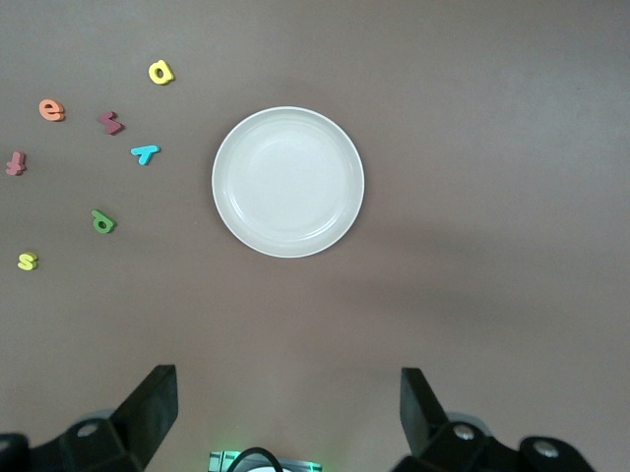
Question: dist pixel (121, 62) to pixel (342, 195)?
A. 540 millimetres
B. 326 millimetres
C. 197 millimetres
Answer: B.

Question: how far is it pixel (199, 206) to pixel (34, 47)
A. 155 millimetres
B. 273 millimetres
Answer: B.

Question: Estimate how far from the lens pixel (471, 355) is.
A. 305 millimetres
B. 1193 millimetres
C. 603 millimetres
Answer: C.

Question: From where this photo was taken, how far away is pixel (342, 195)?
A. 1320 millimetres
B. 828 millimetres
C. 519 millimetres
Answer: C.

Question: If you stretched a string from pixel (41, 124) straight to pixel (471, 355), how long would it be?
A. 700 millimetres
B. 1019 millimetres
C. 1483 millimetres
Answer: A.

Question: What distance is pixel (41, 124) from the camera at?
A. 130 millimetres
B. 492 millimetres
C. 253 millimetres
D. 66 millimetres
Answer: B.

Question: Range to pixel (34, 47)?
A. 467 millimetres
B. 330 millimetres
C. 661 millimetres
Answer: A.

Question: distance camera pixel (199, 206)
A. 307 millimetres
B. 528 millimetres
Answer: B.

